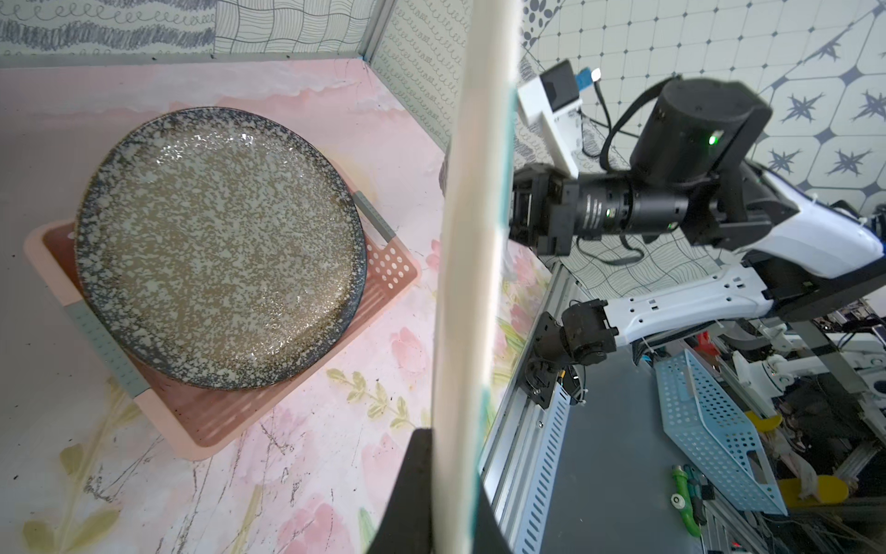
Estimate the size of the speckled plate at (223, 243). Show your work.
Physical size ~ 26.4 cm
Opposite edges: (143, 360), (299, 137)
Apparent size = sqrt((299 - 143)**2 + (360 - 137)**2) = 272 px
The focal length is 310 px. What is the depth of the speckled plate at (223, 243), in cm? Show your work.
Distance = focal length * physical size / apparent size = 310 * 26.4 / 272 = 30.1 cm
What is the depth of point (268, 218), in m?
0.356
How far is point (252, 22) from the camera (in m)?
0.552
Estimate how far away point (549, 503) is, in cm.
45.3
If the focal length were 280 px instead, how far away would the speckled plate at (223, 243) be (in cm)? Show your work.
Distance = focal length * physical size / apparent size = 280 * 26.4 / 272 = 27.2 cm
